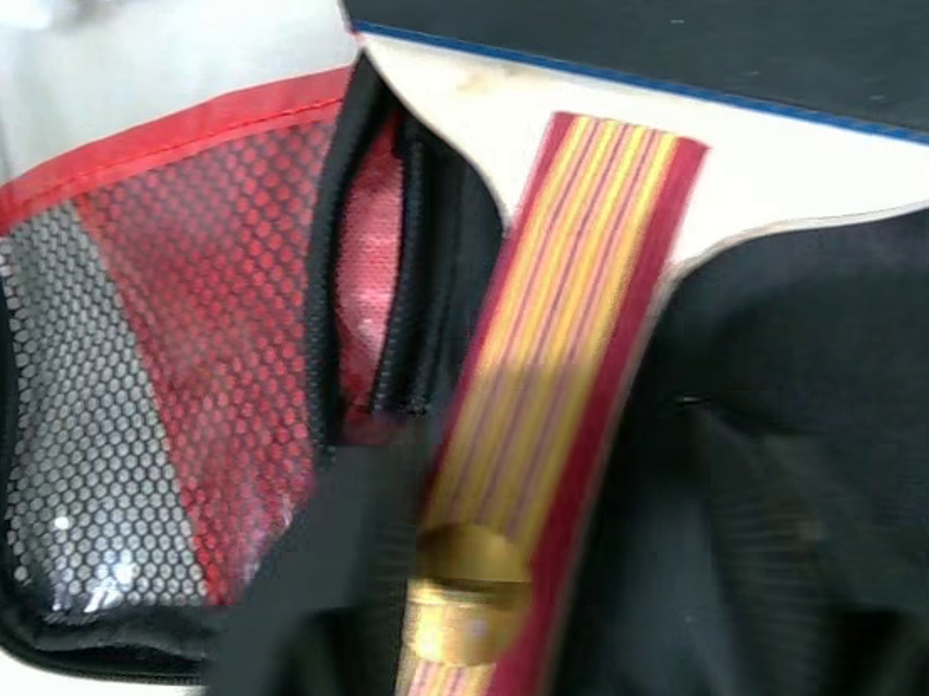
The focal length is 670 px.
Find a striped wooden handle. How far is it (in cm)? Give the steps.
Pixel: (554, 356)
Opposite edges: (452, 419), (602, 463)
Apparent size = √((602 − 452)² + (463 − 419)²) = 156 px
Physical size ≈ 2.3 cm
Distance from the camera = focal length × physical size / apparent size = 670 × 2.3 / 156 = 9.9 cm
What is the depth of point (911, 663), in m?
0.06
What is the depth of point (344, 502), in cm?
7.6
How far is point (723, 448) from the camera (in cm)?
9.1
